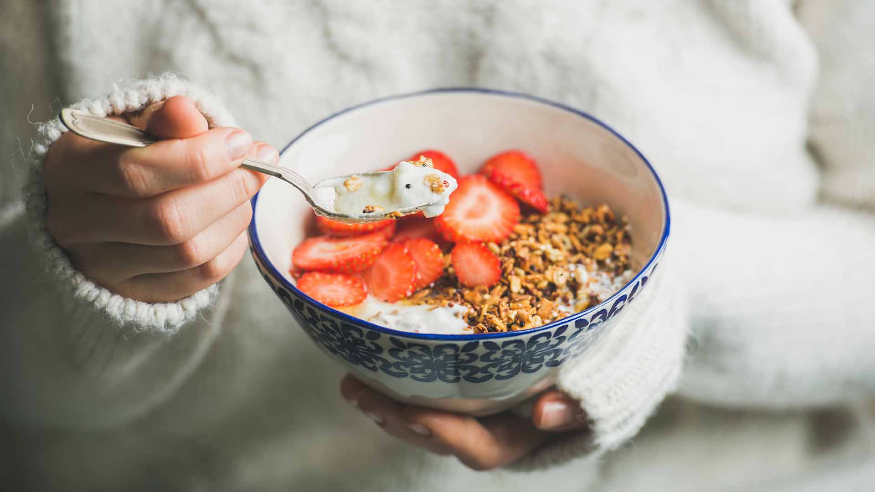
What depth does the camera see the breakfast bowl of yogurt at 469,249 at?
Answer:
29.6 centimeters
What depth does the camera see the ribbed sweater cuff at 61,260 at?
Answer:
25.4 centimeters
What depth does the camera see the spot at 637,388 at?
Answer:
30.7 centimeters
What depth does the camera see the spot at 722,88 at?
Answer:
40.4 centimeters
